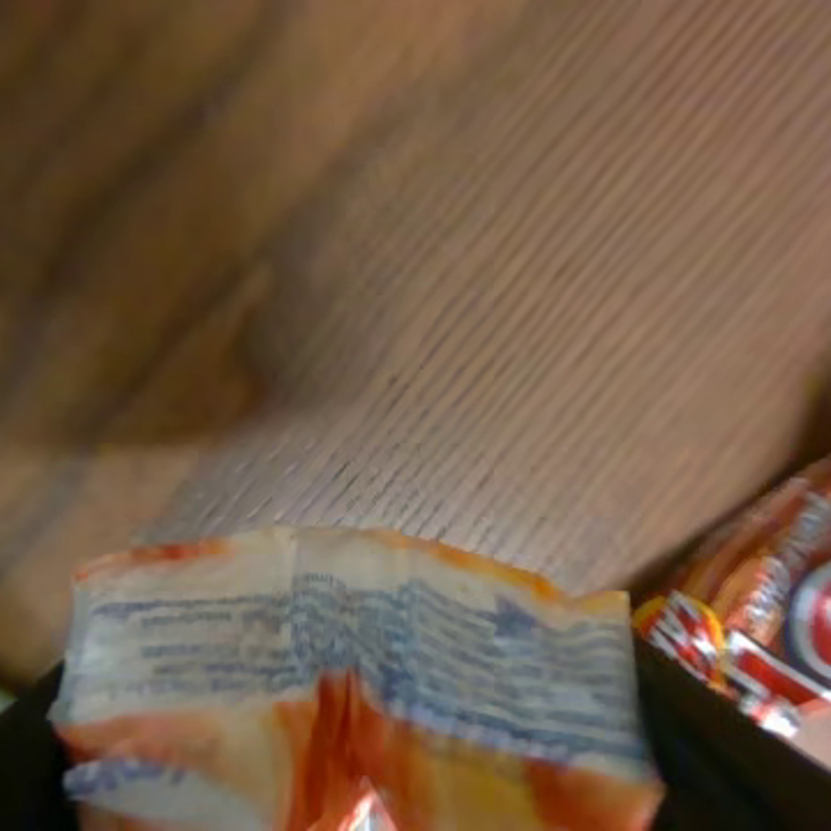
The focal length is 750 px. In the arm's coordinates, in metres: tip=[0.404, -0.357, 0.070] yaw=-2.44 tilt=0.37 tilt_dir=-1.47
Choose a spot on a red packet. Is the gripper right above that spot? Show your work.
Red packet: pixel (825, 585)
Going straight down, the gripper lands at: (337, 687)
Gap right in the image ≈ 0.130 m
Gap up in the image ≈ -0.015 m, ignoring height (the point only appears above the landing spot because of the viewpoint)
Image right, in the arm's axes = (cos(yaw), sin(yaw)) = (cos(-2.44), sin(-2.44)) = (-0.764, -0.645)
Image up, in the arm's axes = (-sin(yaw), cos(yaw)) = (0.645, -0.764)
Move = gap right * image right + gap up * image up = 0.130 * (-0.764, -0.645) + (-0.015) * (0.645, -0.764) = (-0.109, -0.072) m
Target = tip + move = (0.404, -0.357) + (-0.109, -0.072) = (0.295, -0.429) m
Distance to move = sqrt((-0.109)^2 + (-0.072)^2) = 0.131 m
Lined up (within 0.02 m)? 0.131 >= 0.02, so no
